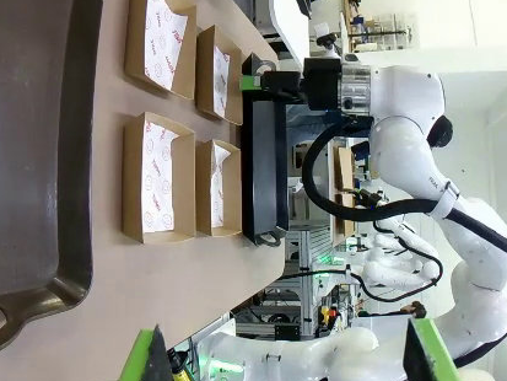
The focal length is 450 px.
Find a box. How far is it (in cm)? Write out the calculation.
Position in the image: (183, 146)
Opposite edges: (159, 116), (159, 242)
Size in pixels = 242 − 116 = 126 px
Real size ≈ 15.7 cm
Distance from the camera = focal length × real size / size in pixels = 450 × 15.7 / 126 = 56.1 cm
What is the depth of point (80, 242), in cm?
36.1
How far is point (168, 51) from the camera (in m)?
0.554
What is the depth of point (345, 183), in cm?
273.3
